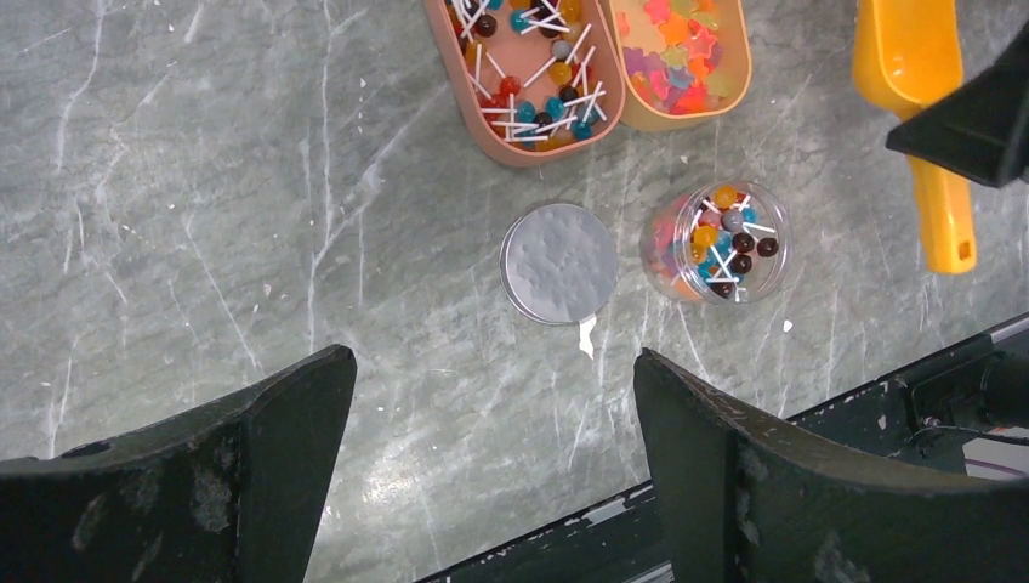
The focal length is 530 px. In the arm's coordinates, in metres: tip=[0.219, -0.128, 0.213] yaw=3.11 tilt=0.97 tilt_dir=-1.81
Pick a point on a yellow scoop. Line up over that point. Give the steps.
Yellow scoop: at (909, 73)
Where the gripper would land: (415, 334)
Offset right in the image: about 0.300 m
Offset up in the image: about 0.171 m
Image right, in the arm's axes = (cos(yaw), sin(yaw)) = (cos(3.11), sin(3.11)) = (-1.000, 0.032)
Image up, in the arm's axes = (-sin(yaw), cos(yaw)) = (-0.032, -1.000)
Move = offset right * image right + offset up * image up = 0.300 * (-1.000, 0.032) + 0.171 * (-0.032, -1.000) = (-0.305, -0.161) m
Target = tip + move = (0.219, -0.128) + (-0.305, -0.161) = (-0.086, -0.289) m
Length of the move = sqrt((-0.305)^2 + (-0.161)^2) = 0.345 m
Already lined up (within 0.02 m)? 0.345 >= 0.02, so no
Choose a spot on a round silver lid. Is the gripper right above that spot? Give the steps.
Round silver lid: at (558, 255)
Where the gripper would land: (415, 334)
Offset right in the image: about 0.095 m
Offset up in the image: about 0.054 m
Image right, in the arm's axes = (cos(yaw), sin(yaw)) = (cos(3.11), sin(3.11)) = (-1.000, 0.032)
Image up, in the arm's axes = (-sin(yaw), cos(yaw)) = (-0.032, -1.000)
Move = offset right * image right + offset up * image up = 0.095 * (-1.000, 0.032) + 0.054 * (-0.032, -1.000) = (-0.097, -0.051) m
Target = tip + move = (0.219, -0.128) + (-0.097, -0.051) = (0.122, -0.179) m
Length of the move = sqrt((-0.097)^2 + (-0.051)^2) = 0.110 m
Lined up (within 0.02 m)? 0.110 >= 0.02, so no
